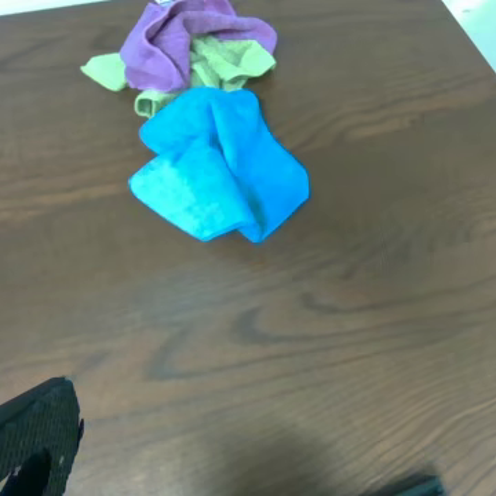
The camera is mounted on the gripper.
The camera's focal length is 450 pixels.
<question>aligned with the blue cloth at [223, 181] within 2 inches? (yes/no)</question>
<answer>No.</answer>
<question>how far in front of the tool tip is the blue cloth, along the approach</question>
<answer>About 15.4 inches.</answer>
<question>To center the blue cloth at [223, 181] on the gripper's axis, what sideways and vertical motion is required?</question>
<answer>Left by 2.8 inches, then down by 2.5 inches.</answer>
